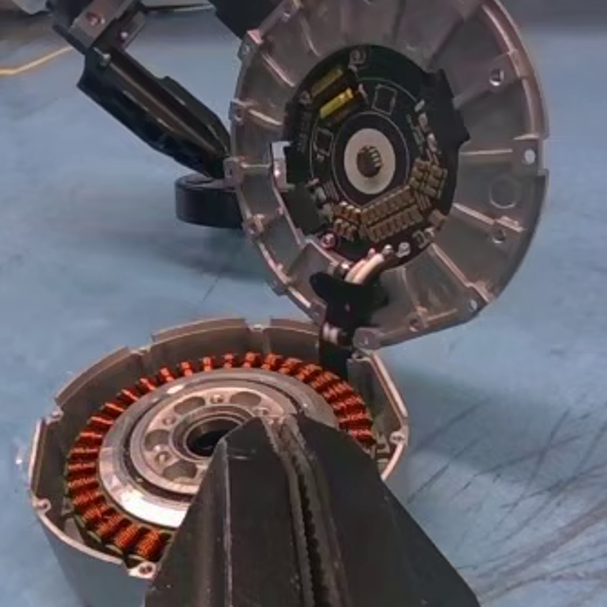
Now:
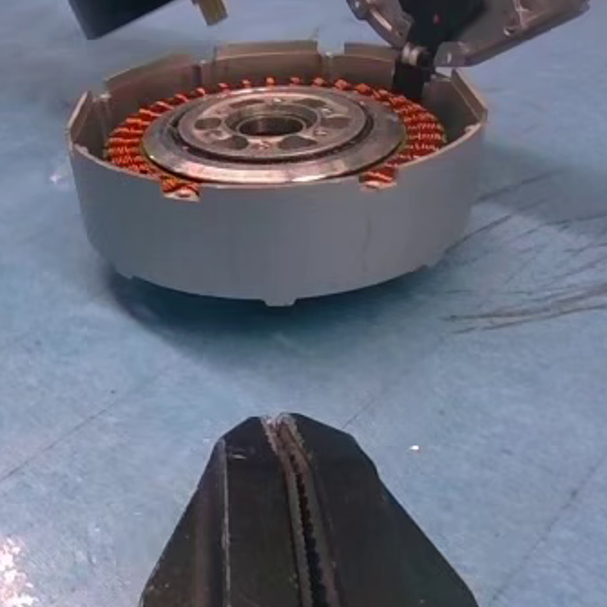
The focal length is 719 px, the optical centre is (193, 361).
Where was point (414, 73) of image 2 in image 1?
[336, 350]
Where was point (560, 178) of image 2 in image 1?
[486, 412]
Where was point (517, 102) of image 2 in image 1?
hidden
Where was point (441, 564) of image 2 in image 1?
on the gripper
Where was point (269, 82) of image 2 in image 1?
[206, 363]
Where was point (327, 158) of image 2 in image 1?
hidden
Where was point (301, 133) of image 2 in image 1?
hidden
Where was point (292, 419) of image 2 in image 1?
on the gripper
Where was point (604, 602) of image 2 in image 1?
out of view
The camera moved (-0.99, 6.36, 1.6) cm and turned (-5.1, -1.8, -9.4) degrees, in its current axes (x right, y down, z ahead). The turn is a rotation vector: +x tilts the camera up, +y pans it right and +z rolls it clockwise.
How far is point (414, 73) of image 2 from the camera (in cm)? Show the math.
In image 1: (336, 350)
Lens distortion: small
Without the rotation = (336, 350) rotated by (5.1, 1.8, 9.4) degrees = (365, 311)
Shift in y = 311 - 73 = 238 px
Pixels from centre = 311 - 361 = -50 px
Depth = (focal length * move down - pixels from centre * move ahead) / shift = (719 * 6.36 - (-50) * 1.6) / 238 = (4572.84 - (-80)) / 238 = 4652.84 / 238 = 19.5 cm
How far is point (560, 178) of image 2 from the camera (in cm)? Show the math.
In image 1: (486, 412)
Lens distortion: small
Without the rotation = (486, 412) rotated by (5.1, 1.8, 9.4) degrees = (504, 398)
Shift in y = 398 - 178 = 220 px
Pixels from centre = 398 - 361 = 37 px
Depth = (focal length * move down - pixels from centre * move ahead) / shift = (719 * 6.36 - 37 * 1.6) / 220 = (4572.84 - 59.2) / 220 = 4513.64 / 220 = 20.5 cm
